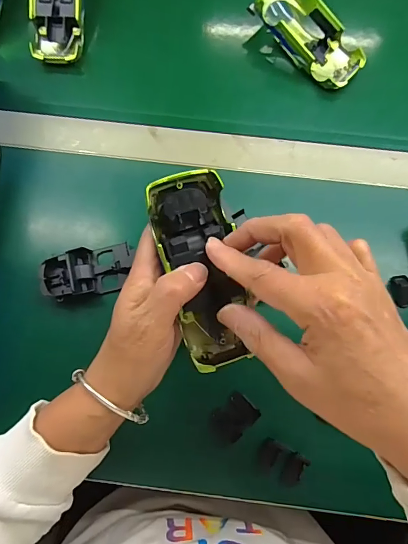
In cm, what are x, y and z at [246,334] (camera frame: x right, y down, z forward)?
(2.5, 3.7, 22.0)

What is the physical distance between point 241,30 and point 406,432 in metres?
0.464

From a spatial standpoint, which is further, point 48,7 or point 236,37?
point 236,37

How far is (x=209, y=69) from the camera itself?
0.445 meters

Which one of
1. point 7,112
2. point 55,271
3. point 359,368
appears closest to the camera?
point 359,368

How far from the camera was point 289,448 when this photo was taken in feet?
1.029

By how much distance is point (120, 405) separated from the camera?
24.2 cm

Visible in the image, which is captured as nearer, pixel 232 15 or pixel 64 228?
pixel 64 228

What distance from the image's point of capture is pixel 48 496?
258 millimetres

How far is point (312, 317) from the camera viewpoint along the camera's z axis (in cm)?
18.8

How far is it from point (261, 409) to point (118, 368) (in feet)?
0.499

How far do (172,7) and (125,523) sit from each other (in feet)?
1.850

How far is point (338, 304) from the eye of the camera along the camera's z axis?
7.26 inches

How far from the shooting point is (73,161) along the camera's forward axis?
14.98 inches

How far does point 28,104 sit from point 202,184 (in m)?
0.272

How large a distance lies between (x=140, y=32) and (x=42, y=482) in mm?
471

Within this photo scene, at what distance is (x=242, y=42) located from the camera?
0.452m

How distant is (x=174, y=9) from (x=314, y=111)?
21.6 cm

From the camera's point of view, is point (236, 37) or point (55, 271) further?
point (236, 37)

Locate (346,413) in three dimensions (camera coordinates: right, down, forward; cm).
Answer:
(7.0, 7.0, 18.5)

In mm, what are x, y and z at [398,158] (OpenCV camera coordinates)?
(199, -116, 383)

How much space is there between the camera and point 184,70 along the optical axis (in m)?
0.444

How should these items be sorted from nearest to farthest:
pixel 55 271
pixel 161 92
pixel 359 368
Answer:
pixel 359 368, pixel 55 271, pixel 161 92
